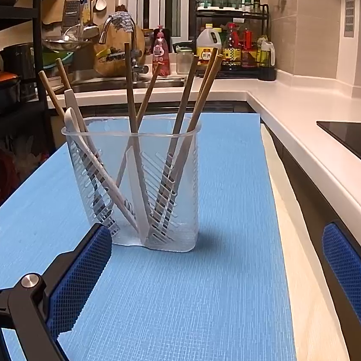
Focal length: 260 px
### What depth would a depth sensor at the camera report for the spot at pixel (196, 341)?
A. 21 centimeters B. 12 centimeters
A. 21 centimeters

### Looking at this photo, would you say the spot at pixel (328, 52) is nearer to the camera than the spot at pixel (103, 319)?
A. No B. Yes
A. No

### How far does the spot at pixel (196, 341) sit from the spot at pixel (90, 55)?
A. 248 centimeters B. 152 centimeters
B. 152 centimeters

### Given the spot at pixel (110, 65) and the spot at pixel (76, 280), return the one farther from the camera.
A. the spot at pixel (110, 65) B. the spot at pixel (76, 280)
A. the spot at pixel (110, 65)

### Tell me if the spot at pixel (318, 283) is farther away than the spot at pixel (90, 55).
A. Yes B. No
B. No

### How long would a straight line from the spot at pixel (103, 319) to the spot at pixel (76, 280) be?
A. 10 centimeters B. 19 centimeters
B. 19 centimeters

